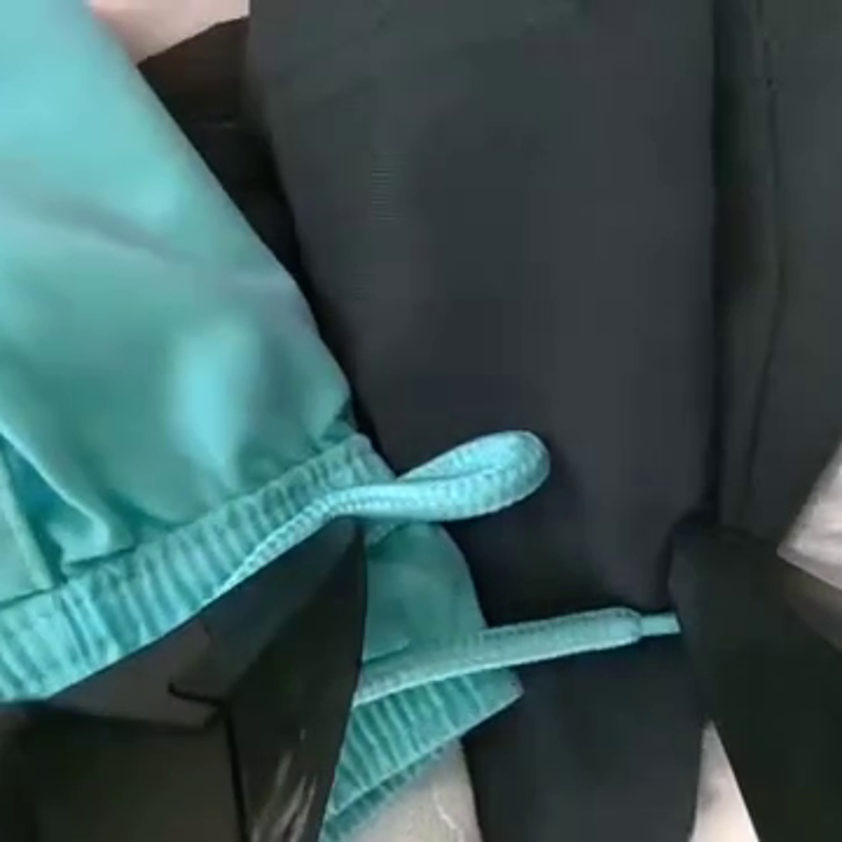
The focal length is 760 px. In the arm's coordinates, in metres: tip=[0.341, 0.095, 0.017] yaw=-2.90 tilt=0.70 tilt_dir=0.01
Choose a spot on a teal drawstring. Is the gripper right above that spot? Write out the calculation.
Teal drawstring: at (447, 504)
Spot straight below the gripper: (539, 547)
Error right in the picture ≈ -0.007 m
Error up in the picture ≈ 0.009 m
Picture right, in the arm's axes = (cos(yaw), sin(yaw)) = (cos(-2.90), sin(-2.90)) = (-0.971, -0.239)
Picture up, in the arm's axes = (-sin(yaw), cos(yaw)) = (0.239, -0.971)
Move = error right * picture right + error up * picture up = -0.007 * (-0.971, -0.239) + 0.009 * (0.239, -0.971) = (0.009, -0.007) m
New position = tip + move = (0.341, 0.095) + (0.009, -0.007) = (0.350, 0.088) m
Length of the move = sqrt(0.009^2 + (-0.007)^2) = 0.011 m
Lined up (within 0.02 m)? 0.011 < 0.02, so yes
